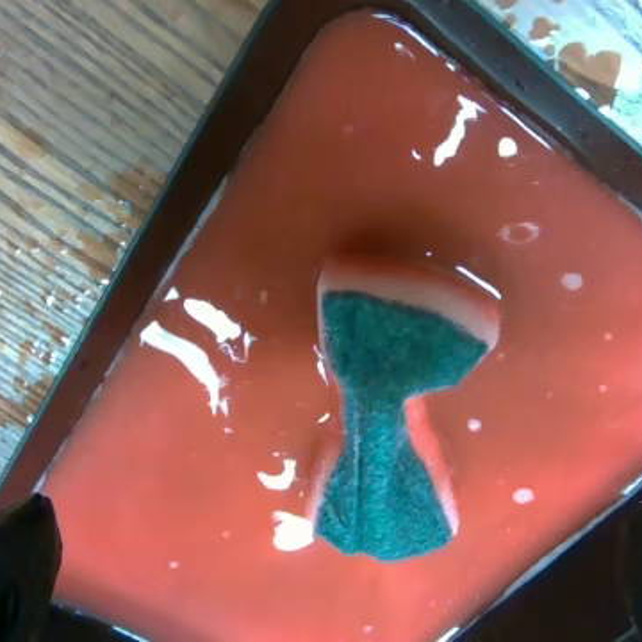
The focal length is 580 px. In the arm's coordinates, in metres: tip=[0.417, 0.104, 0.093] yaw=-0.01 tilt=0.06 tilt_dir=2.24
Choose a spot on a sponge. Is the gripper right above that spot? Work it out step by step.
Sponge: pixel (407, 320)
Going straight down, the gripper lands at: (347, 348)
Offset right in the image: about 0.015 m
Offset up in the image: about 0.010 m
Image right, in the arm's axes = (cos(yaw), sin(yaw)) = (cos(-0.01), sin(-0.01)) = (1.000, -0.010)
Image up, in the arm's axes = (-sin(yaw), cos(yaw)) = (0.010, 1.000)
Move = offset right * image right + offset up * image up = 0.015 * (1.000, -0.010) + 0.010 * (0.010, 1.000) = (0.015, 0.010) m
New position = tip + move = (0.417, 0.104) + (0.015, 0.010) = (0.432, 0.114) m
Distance to move = sqrt(0.015^2 + 0.010^2) = 0.018 m
Lined up (within 0.02 m)? 0.018 < 0.02, so yes
